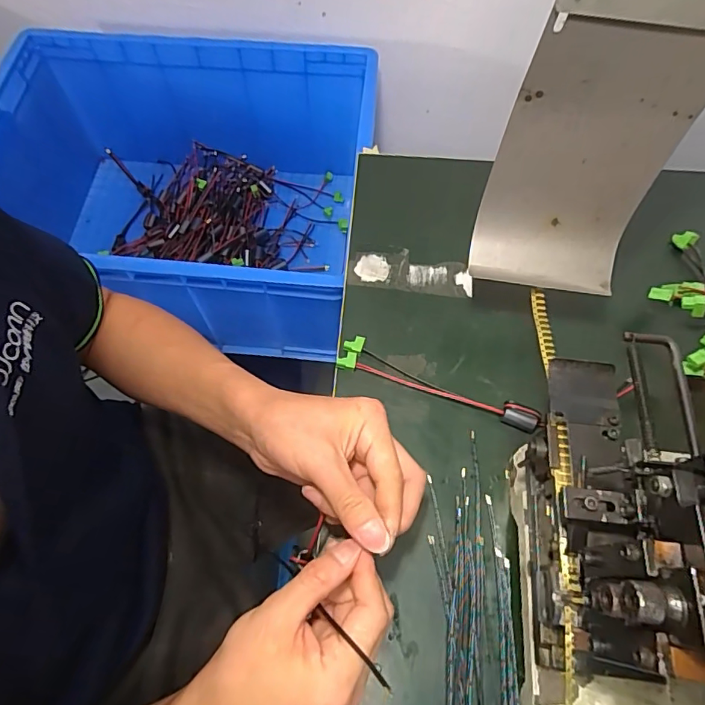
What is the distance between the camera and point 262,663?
0.882ft

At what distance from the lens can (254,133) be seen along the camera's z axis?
0.83m

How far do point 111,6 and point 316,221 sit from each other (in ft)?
1.47

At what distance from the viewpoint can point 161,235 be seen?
2.613ft

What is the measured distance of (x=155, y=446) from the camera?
548mm

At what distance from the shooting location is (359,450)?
1.066 ft

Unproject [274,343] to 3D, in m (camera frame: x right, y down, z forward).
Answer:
(-0.100, -0.012, 0.614)

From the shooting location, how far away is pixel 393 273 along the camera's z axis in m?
0.50

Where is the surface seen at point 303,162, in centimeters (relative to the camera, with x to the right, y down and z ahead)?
(-8.9, -34.3, 86.9)

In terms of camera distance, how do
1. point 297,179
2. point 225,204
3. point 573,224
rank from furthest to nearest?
1. point 297,179
2. point 225,204
3. point 573,224

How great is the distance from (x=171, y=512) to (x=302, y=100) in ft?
2.10

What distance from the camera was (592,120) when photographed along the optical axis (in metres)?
0.34

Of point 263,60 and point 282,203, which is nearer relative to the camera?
point 263,60

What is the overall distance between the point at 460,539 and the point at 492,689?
10.2 cm

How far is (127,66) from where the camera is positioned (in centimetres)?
72.5

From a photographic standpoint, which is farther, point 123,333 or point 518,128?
point 123,333

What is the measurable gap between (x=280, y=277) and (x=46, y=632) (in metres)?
0.37

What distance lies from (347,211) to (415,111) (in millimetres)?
207

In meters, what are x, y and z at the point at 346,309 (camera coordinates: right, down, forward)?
(-0.007, -0.043, 0.486)

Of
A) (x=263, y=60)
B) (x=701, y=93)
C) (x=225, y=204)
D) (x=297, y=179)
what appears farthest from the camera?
(x=297, y=179)

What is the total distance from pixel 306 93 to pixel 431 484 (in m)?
0.64

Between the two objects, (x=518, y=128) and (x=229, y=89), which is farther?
(x=229, y=89)

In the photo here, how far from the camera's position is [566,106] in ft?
1.10
